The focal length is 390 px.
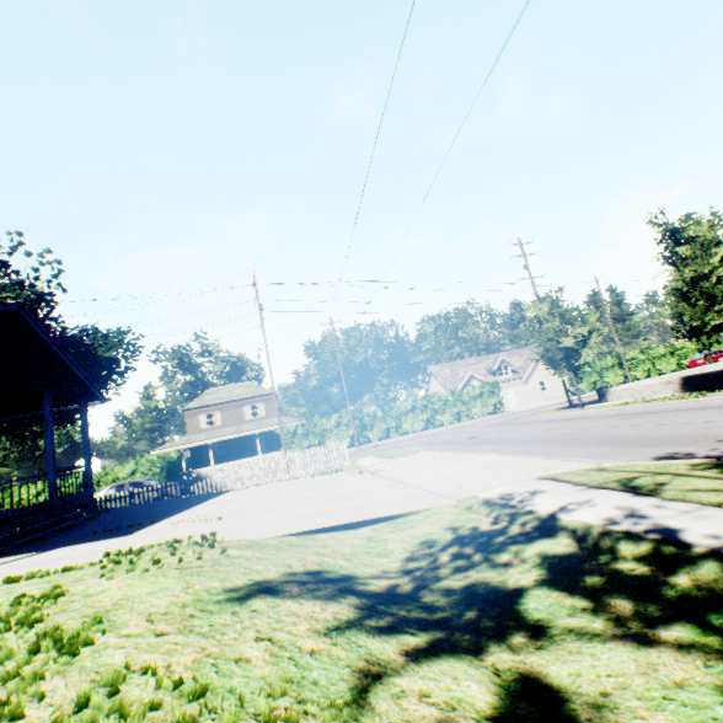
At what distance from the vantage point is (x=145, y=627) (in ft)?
9.95

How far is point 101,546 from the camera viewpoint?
7.97 meters

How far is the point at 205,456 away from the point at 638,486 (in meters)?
45.8

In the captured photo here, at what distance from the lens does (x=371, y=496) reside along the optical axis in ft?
31.9

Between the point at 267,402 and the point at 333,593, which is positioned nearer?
the point at 333,593

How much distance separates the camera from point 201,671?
2.46 metres

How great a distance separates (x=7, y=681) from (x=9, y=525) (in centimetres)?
941

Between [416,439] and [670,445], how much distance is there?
829 inches

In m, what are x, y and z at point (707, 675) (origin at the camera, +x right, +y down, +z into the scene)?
(2.02, 1.83, 2.32)

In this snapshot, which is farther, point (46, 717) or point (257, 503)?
point (257, 503)

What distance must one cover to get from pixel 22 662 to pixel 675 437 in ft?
37.8

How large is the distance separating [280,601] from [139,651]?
1096 millimetres

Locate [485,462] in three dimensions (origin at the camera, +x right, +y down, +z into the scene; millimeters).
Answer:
(3519, 2913, 11241)

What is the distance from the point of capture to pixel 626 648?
268cm

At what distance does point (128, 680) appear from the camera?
239 centimetres

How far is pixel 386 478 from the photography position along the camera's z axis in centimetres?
1269

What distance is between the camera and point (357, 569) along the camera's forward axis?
4.70m

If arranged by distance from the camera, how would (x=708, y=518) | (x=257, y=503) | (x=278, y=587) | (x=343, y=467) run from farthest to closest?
1. (x=343, y=467)
2. (x=257, y=503)
3. (x=708, y=518)
4. (x=278, y=587)

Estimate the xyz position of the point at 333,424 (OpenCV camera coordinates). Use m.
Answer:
(-2.53, 5.90, 36.28)

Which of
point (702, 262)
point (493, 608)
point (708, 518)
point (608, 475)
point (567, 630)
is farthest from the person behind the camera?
point (702, 262)

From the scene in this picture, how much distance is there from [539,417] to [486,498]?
18907 mm

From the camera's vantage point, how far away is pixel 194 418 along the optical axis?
4566 cm

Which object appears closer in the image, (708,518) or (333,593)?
(333,593)
